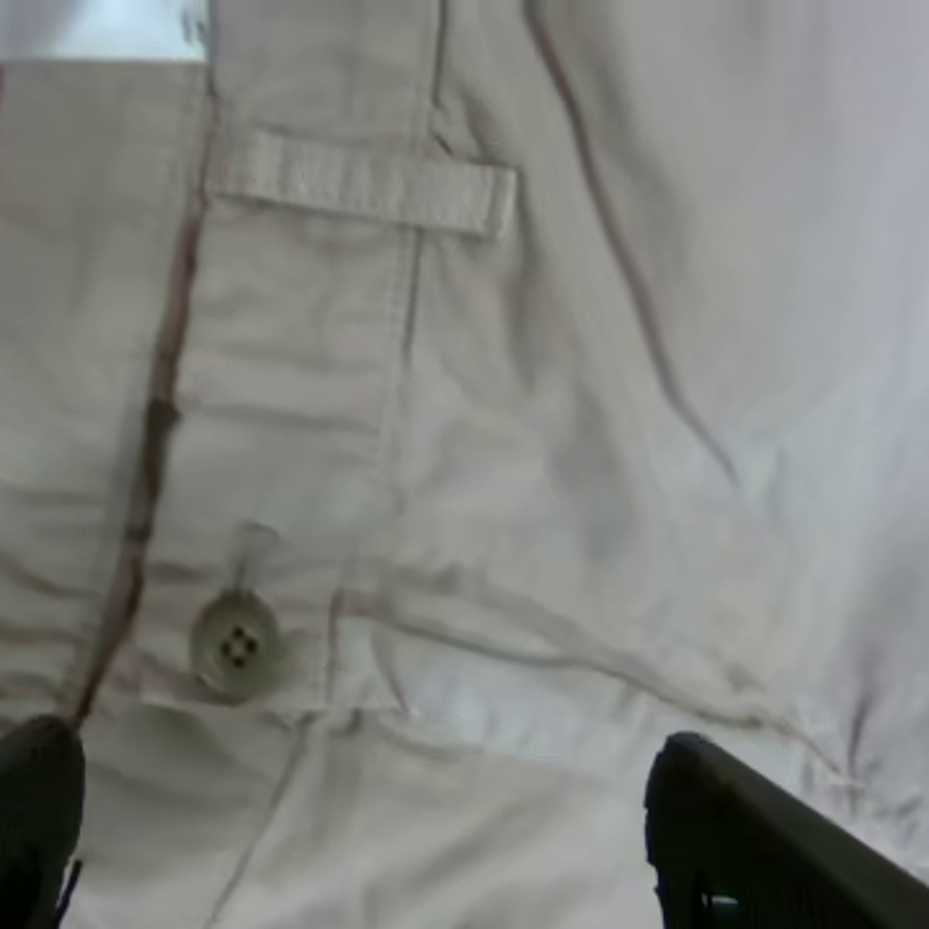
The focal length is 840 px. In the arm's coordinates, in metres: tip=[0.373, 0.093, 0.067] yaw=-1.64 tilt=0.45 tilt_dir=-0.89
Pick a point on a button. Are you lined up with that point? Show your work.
Button: pixel (230, 641)
Where the gripper would land: (240, 579)
Gap right in the picture: about -0.002 m
Gap up in the picture: about -0.012 m
Picture right, in the arm's axes = (cos(yaw), sin(yaw)) = (cos(-1.64), sin(-1.64)) = (-0.069, -0.998)
Picture up, in the arm's axes = (-sin(yaw), cos(yaw)) = (0.998, -0.069)
Move = gap right * picture right + gap up * picture up = -0.002 * (-0.069, -0.998) + (-0.012) * (0.998, -0.069) = (-0.012, 0.003) m
Goal = tip + move = (0.373, 0.093) + (-0.012, 0.003) = (0.361, 0.096) m
Distance to move = sqrt((-0.012)^2 + 0.003^2) = 0.012 m
Lined up (within 0.02 m)? 0.012 < 0.02, so yes
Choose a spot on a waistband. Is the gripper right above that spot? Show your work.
Waistband: pixel (60, 388)
Where the gripper would land: (240, 579)
Gap right in the picture: about -0.032 m
Gap up in the picture: about 0.038 m
Picture right, in the arm's axes = (cos(yaw), sin(yaw)) = (cos(-1.64), sin(-1.64)) = (-0.069, -0.998)
Picture up, in the arm's axes = (-sin(yaw), cos(yaw)) = (0.998, -0.069)
Move = gap right * picture right + gap up * picture up = -0.032 * (-0.069, -0.998) + 0.038 * (0.998, -0.069) = (0.040, 0.029) m
Goal = tip + move = (0.373, 0.093) + (0.040, 0.029) = (0.413, 0.122) m
Distance to move = sqrt(0.040^2 + 0.029^2) = 0.049 m
Lined up (within 0.02 m)? 0.049 >= 0.02, so no
